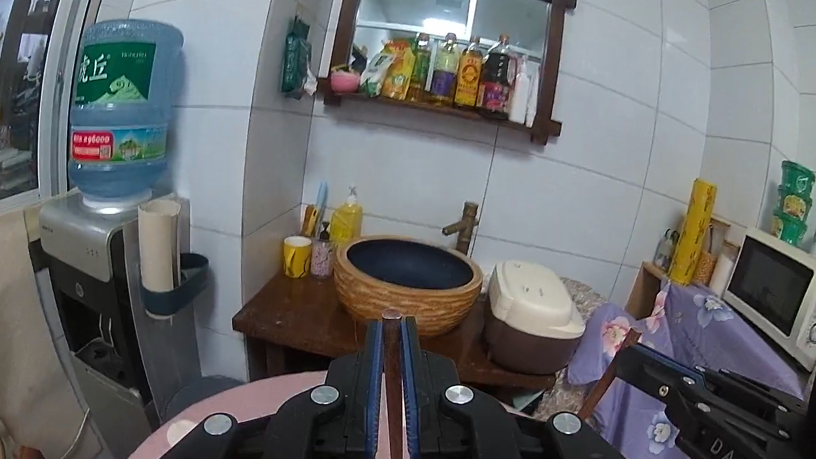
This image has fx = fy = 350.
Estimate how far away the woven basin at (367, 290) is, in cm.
81.7
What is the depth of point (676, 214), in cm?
100.5
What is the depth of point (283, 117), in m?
0.846
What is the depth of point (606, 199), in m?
1.031
